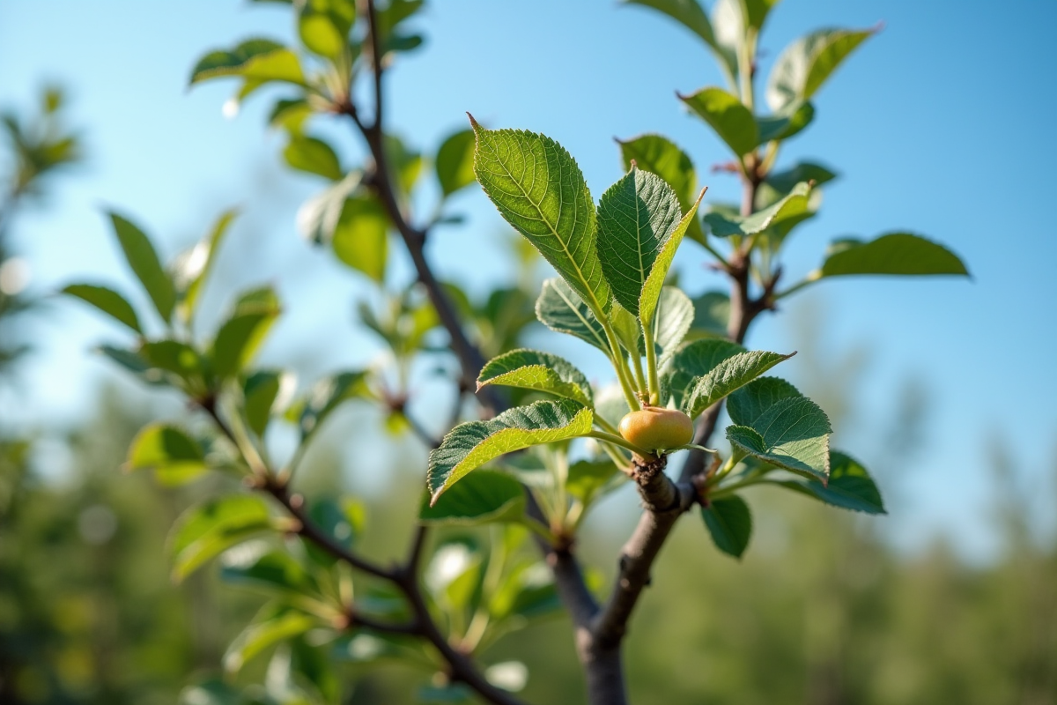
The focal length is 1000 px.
depth of the young fruit located at (656, 428)
Report lengths in cm. Use a full sentence. Answer: Measured from the camera, the young fruit located at (656, 428) is 25.8 cm away.
distance camera the small green leaf located at (544, 205)
Report lengths in cm. Use a full sentence. Answer: Seen from the camera, the small green leaf located at (544, 205) lies at a depth of 26.4 cm.
In this picture, how far from the camera is the spot at (588, 268)? Report lengths in cm. Use a full sentence. Answer: The depth at the spot at (588, 268) is 27.6 cm.
